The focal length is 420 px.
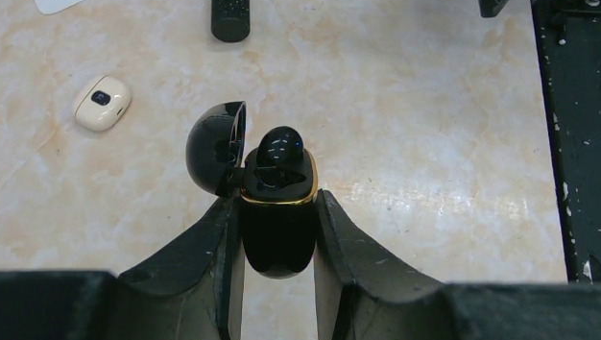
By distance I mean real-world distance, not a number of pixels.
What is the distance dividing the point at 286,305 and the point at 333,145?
14.0 cm

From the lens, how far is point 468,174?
358 millimetres

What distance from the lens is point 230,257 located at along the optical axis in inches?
3.89

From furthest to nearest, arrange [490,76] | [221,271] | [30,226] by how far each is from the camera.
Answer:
[490,76]
[30,226]
[221,271]

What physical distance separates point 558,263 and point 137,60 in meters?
0.41

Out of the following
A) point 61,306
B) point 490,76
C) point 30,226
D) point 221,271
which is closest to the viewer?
point 61,306

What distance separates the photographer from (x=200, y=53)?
0.41m

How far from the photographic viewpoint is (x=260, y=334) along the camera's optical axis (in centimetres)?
31.3

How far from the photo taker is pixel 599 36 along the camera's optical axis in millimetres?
405

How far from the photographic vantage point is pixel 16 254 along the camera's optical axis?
33.7cm

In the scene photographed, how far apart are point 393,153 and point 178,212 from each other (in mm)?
192

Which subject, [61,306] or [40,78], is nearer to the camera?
[61,306]

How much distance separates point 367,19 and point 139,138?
0.841 ft

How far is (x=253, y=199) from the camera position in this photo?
110mm

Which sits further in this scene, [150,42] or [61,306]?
[150,42]

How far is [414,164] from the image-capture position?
36.2 centimetres

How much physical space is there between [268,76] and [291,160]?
29.5 centimetres

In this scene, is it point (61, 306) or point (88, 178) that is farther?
point (88, 178)

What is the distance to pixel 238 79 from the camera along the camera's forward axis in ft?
1.31

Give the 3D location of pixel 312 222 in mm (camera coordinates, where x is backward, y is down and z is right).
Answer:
(-115, 14, 3)

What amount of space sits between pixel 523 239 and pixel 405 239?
9.2 cm

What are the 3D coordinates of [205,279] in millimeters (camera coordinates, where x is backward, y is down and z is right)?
(-75, 19, -17)

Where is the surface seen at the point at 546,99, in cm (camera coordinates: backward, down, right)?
(-38.8, -6.5, 22.6)
